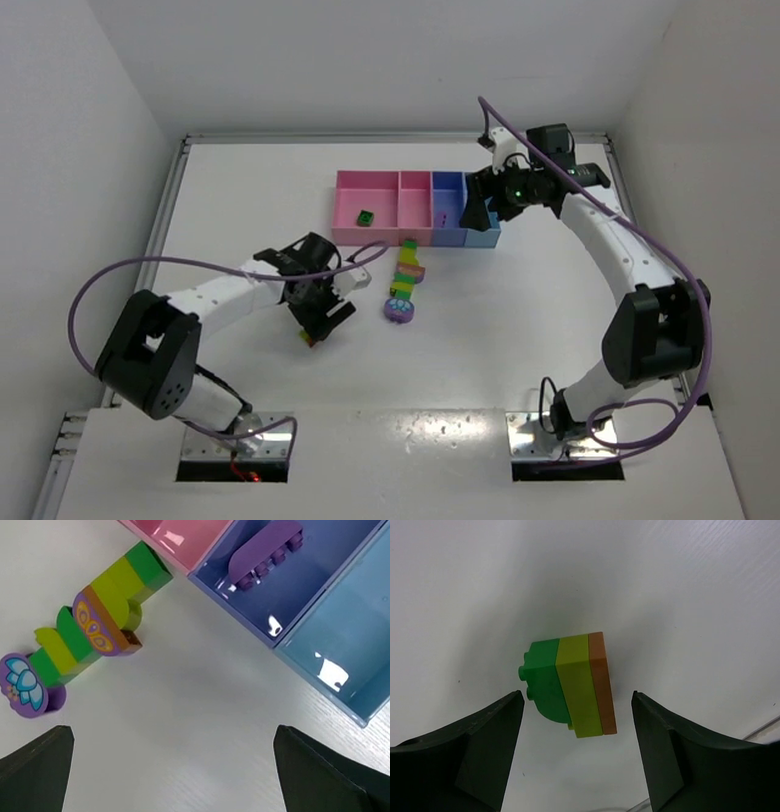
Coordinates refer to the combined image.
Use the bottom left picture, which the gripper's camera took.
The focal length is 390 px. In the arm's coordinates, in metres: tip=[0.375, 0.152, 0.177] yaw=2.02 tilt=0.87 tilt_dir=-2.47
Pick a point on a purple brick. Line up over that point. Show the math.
Purple brick: pixel (264, 553)
Where the gripper would land: (231, 699)
Error right in the image ≈ 0.030 m
Error up in the image ≈ 0.110 m
Image right, in the arm's axes = (cos(yaw), sin(yaw)) = (cos(2.02), sin(2.02)) = (-0.434, 0.901)
Image up, in the arm's axes = (-sin(yaw), cos(yaw)) = (-0.901, -0.434)
Move = error right × image right + error up × image up = 0.030 × (-0.434, 0.901) + 0.110 × (-0.901, -0.434) = (-0.112, -0.021) m
Target = tip + move = (0.375, 0.152) + (-0.112, -0.021) = (0.263, 0.131) m
Length of the move = √((-0.112)² + (-0.021)²) = 0.114 m
Lined up to begin with (within 0.02 m)? 0.114 ≥ 0.02, so no
